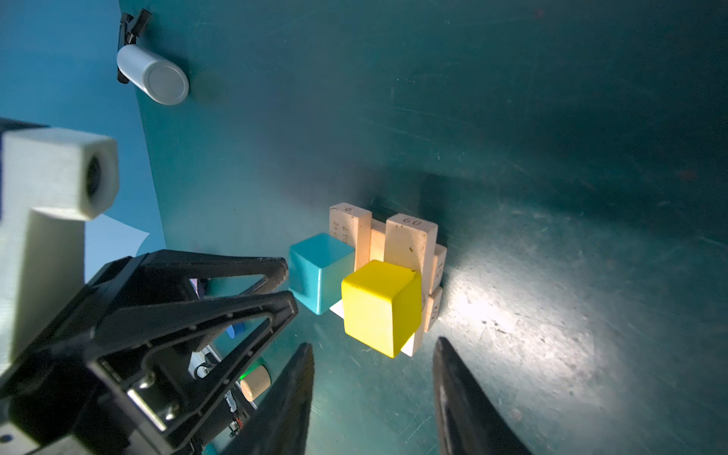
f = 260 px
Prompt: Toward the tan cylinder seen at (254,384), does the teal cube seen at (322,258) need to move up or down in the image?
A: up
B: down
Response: B: down

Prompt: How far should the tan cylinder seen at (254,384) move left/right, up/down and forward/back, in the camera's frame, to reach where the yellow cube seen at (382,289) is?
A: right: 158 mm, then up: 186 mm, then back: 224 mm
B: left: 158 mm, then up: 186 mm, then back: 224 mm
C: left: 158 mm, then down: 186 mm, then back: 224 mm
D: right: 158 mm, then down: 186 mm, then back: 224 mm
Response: A: right: 158 mm, then up: 186 mm, then back: 224 mm

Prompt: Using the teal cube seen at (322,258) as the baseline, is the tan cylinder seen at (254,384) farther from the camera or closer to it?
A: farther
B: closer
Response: A: farther

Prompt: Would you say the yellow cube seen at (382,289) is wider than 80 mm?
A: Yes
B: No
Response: B: No

